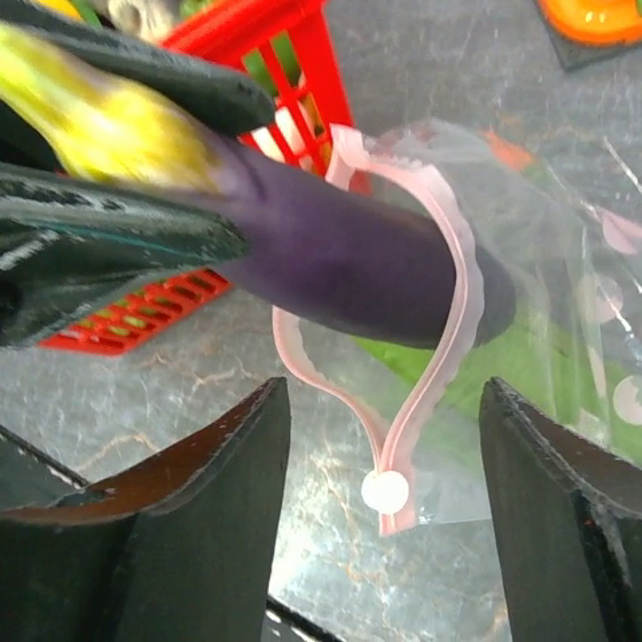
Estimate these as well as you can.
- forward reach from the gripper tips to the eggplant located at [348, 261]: 21 millimetres.
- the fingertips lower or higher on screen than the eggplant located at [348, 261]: Lower.
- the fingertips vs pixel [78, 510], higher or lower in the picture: Higher.
